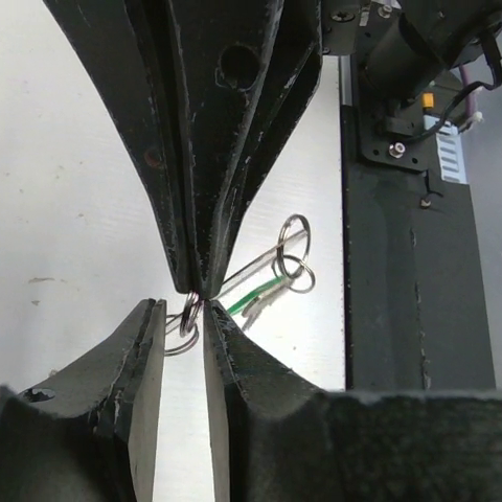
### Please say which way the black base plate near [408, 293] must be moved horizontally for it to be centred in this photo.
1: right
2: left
2

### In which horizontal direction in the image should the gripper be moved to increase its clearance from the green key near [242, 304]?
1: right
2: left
2

